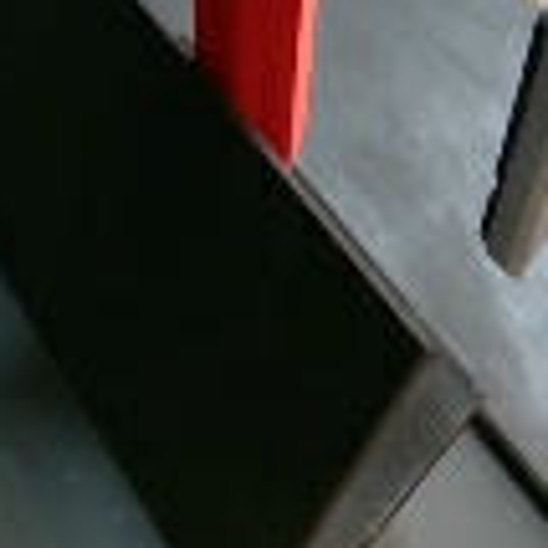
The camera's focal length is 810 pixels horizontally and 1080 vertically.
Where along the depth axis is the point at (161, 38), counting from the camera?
About 14.4 centimeters from the camera.
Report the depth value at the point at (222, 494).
Its depth is about 13.5 centimeters.
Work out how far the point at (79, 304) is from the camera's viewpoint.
I'd say 14.9 centimeters.
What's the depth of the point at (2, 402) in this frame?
About 13.2 centimeters from the camera.
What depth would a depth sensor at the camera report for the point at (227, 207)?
It's roughly 13.7 centimeters from the lens.
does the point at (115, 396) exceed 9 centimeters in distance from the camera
yep
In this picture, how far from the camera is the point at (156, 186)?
14.3 centimeters.
